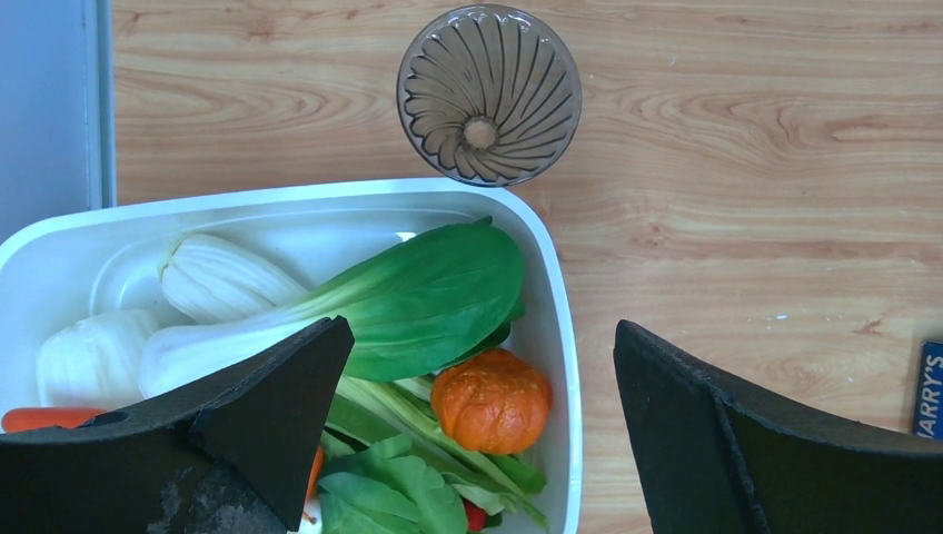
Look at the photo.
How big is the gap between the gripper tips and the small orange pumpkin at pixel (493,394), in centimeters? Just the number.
16.1
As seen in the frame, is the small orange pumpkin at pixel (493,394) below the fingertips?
yes
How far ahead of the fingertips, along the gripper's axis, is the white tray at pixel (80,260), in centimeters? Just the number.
12.5
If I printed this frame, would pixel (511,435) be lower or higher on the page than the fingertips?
lower
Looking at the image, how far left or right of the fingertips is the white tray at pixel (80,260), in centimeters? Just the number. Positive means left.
26.8
